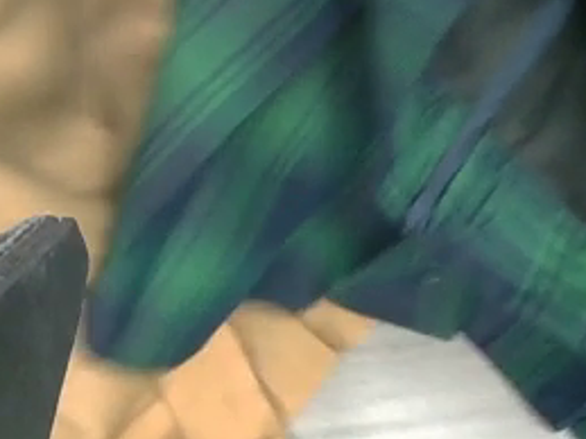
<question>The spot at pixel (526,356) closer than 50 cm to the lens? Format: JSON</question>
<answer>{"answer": true}</answer>
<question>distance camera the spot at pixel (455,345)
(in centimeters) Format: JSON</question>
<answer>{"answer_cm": 54.6}</answer>
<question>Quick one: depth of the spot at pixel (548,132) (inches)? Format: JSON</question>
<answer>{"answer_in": 12.2}</answer>
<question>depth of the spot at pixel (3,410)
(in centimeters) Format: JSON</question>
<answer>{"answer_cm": 12.1}</answer>
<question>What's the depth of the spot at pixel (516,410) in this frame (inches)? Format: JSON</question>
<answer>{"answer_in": 20.9}</answer>
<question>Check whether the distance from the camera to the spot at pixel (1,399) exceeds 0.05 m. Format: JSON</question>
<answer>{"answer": true}</answer>
